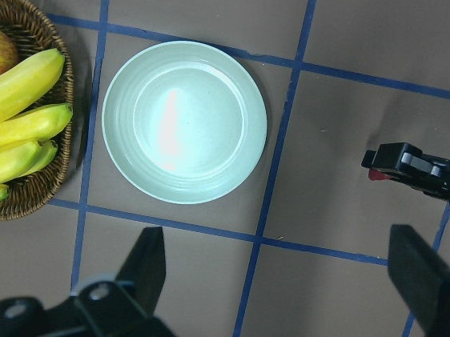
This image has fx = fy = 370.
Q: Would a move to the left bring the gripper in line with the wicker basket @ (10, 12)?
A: yes
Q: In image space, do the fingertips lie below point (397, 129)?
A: yes
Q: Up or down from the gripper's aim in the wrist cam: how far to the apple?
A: up 0.088 m
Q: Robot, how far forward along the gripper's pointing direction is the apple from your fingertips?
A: 0.256 m
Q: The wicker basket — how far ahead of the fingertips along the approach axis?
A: 0.295 m
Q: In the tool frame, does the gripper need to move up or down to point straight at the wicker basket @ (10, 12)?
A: up
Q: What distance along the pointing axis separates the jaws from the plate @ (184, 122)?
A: 0.309 m
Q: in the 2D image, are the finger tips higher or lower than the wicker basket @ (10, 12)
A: lower
